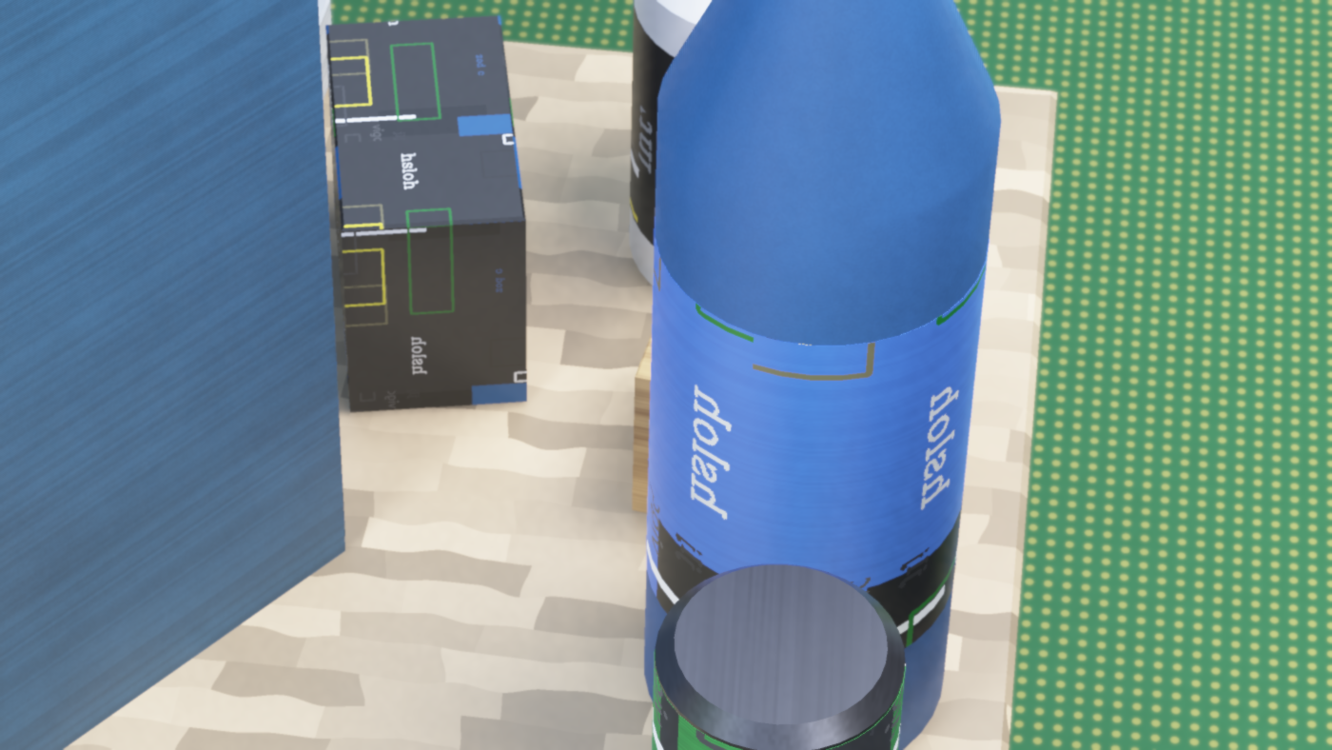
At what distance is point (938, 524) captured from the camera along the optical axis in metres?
0.964

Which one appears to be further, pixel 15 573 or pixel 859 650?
pixel 15 573

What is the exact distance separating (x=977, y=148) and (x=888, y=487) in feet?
0.302

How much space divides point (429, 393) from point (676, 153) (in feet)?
0.717

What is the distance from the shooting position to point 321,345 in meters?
1.002

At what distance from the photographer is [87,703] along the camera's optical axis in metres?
1.007

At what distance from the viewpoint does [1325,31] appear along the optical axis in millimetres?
2225

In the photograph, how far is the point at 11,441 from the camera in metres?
0.930

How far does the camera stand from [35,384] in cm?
92.5

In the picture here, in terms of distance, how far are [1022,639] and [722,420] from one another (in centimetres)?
99.6

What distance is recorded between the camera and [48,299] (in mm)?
913

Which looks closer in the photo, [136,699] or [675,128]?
[675,128]

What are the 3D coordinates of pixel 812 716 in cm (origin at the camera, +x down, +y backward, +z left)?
(7.1, -84.6, -3.0)

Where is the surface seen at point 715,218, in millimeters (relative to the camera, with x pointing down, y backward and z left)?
(-34, -887, -11)

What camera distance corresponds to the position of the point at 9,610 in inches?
37.89

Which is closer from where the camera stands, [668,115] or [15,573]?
[668,115]

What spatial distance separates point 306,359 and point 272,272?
0.119 ft

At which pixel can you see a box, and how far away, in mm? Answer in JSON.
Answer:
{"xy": [427, 213], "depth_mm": 1051}
